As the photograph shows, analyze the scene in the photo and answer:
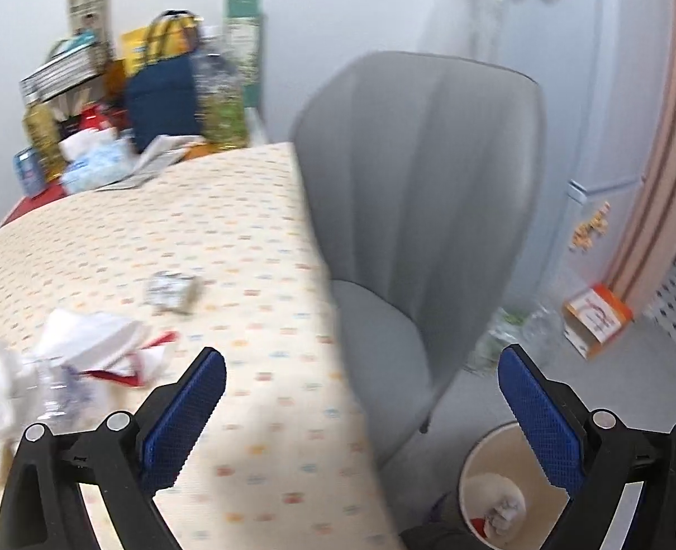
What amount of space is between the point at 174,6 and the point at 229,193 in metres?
0.727

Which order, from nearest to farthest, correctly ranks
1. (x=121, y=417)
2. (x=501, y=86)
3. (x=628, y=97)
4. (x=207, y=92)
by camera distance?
(x=121, y=417) → (x=501, y=86) → (x=207, y=92) → (x=628, y=97)

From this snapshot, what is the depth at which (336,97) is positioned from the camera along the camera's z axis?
0.587 meters

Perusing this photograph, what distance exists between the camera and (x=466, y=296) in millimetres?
456

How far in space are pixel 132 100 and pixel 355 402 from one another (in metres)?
0.680

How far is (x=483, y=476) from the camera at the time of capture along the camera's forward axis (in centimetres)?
59.4

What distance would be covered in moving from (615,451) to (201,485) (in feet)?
0.682

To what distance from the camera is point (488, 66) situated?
16.83 inches

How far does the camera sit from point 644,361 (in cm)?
90.4

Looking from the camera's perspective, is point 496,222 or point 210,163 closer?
point 496,222

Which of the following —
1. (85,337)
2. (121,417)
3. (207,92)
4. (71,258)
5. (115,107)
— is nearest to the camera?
(121,417)

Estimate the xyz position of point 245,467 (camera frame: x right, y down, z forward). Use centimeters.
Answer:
(-5.7, 11.7, 18.1)

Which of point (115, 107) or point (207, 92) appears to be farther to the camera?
point (115, 107)

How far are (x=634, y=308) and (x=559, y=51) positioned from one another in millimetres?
1016

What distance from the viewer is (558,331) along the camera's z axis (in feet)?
2.634

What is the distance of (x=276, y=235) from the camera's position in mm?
362

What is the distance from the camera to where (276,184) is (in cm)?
45.7

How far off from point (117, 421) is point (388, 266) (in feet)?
2.033

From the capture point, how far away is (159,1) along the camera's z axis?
0.628 m

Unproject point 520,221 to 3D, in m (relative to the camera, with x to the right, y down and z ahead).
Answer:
(0.214, -0.061, 0.361)

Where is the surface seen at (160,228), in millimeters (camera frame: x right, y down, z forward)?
(-224, -55, 388)

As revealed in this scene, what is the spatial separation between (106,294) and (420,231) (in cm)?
47.4

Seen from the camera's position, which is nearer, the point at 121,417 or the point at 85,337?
the point at 121,417
